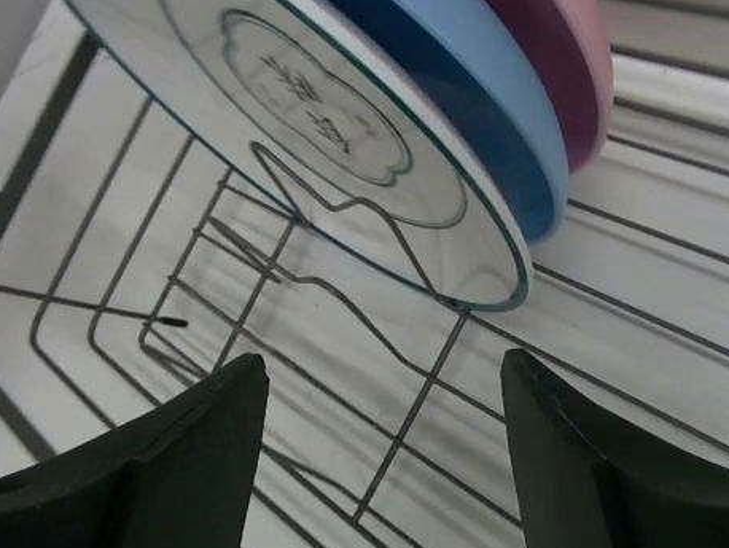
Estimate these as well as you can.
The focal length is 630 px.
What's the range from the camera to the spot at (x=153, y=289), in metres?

Roughly 0.399 metres from the viewpoint.

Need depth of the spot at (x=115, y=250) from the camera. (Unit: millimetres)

Estimated at 428 millimetres.

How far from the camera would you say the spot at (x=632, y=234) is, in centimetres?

25.9 centimetres.

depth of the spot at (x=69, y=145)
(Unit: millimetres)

487 millimetres, roughly.

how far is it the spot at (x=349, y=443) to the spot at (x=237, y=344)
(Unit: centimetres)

Straight line: 9.1 centimetres.

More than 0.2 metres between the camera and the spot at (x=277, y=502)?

yes

